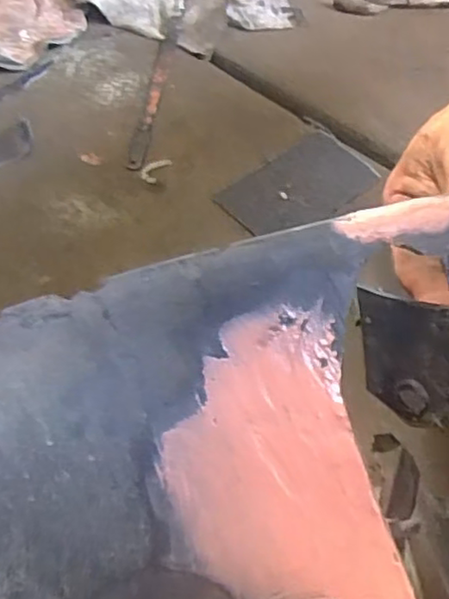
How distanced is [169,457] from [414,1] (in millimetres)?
576

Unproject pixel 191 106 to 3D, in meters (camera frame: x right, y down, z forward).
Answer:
(-0.027, -0.161, 0.546)

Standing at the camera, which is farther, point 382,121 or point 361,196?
point 382,121

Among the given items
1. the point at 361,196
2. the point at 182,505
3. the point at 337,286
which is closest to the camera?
the point at 337,286

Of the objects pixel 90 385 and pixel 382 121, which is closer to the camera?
pixel 90 385

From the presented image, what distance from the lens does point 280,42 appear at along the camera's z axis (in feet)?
2.017

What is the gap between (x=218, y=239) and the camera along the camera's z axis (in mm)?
460

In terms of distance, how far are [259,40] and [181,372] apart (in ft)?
1.521

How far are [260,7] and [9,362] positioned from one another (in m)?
0.515

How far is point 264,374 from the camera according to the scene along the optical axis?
0.776ft

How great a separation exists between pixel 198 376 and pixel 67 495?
66 millimetres

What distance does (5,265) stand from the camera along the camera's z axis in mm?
442

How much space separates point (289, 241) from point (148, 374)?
2.74 inches

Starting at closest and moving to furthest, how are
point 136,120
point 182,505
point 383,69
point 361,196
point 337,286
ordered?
point 337,286 → point 182,505 → point 361,196 → point 136,120 → point 383,69

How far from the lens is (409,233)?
21.6cm

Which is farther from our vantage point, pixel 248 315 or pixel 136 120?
pixel 136 120

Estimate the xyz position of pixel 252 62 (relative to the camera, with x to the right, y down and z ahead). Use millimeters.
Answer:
(26, -217, 592)

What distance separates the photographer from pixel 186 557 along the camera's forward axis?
0.255 m

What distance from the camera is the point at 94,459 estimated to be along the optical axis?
0.251 metres

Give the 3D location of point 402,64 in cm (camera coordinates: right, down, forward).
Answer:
(16.9, -22.4, 60.7)

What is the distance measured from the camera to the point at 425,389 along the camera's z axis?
240 millimetres

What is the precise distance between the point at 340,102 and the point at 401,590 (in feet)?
1.404

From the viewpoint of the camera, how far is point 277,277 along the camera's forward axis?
0.738ft
